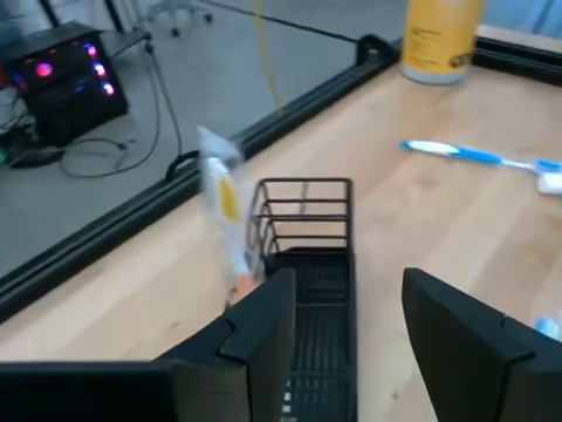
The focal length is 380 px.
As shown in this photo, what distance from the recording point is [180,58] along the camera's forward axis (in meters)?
2.968

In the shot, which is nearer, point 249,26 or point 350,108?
point 350,108

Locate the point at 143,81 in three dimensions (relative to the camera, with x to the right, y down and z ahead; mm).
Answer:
(-953, -903, 2734)

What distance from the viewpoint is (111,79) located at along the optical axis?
2306 millimetres

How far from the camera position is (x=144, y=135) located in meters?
2.207

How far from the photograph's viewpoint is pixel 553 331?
273 mm

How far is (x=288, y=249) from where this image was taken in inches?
14.35

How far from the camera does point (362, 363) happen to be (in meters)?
0.286

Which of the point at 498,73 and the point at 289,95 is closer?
the point at 498,73

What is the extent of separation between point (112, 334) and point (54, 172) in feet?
6.615

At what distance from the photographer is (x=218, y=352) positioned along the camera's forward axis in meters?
0.062

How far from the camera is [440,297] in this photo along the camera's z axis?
0.268 ft

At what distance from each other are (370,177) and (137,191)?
5.283 feet

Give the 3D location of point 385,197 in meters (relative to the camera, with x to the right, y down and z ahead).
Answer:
(0.117, -0.015, 0.413)

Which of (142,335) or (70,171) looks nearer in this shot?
(142,335)

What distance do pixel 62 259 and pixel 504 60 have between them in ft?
2.188

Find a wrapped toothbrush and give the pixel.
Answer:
[219, 192]

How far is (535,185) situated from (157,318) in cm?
41.3
